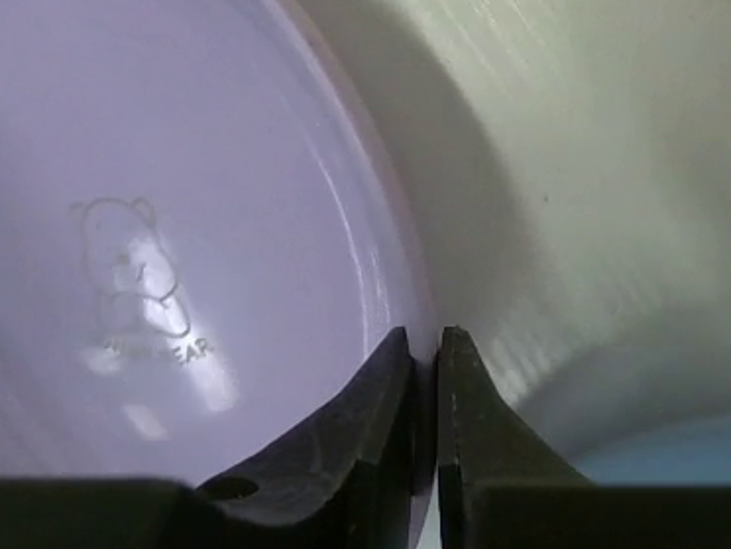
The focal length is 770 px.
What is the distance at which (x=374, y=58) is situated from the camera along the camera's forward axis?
0.577 ft

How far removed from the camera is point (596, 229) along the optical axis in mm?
173

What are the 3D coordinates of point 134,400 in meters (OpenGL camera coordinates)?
(-0.064, -0.035, -0.226)

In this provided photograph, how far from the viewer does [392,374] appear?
0.373ft

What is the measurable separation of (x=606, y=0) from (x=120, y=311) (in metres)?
0.148

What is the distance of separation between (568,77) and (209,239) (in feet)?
0.313

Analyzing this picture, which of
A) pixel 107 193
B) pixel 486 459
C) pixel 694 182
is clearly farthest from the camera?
pixel 107 193

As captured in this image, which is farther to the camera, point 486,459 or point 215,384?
point 215,384

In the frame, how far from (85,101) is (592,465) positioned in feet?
0.502

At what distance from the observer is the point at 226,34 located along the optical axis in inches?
6.74

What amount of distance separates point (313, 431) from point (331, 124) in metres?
0.093

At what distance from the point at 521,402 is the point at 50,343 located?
0.135 metres

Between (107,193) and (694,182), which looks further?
(107,193)

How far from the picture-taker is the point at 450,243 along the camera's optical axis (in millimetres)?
186

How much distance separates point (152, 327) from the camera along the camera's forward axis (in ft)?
0.706

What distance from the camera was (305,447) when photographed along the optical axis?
8.8cm

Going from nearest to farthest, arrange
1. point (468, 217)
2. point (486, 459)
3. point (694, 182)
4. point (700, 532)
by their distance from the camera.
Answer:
point (700, 532)
point (486, 459)
point (694, 182)
point (468, 217)

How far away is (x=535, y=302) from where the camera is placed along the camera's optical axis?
7.26 inches

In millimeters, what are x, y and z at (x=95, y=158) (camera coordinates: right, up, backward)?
(-67, 29, -201)

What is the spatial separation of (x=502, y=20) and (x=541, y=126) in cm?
2.5

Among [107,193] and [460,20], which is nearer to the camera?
[460,20]

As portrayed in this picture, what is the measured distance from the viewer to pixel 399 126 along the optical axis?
0.180 m

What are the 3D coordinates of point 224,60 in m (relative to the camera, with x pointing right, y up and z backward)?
(-0.031, 0.048, -0.174)
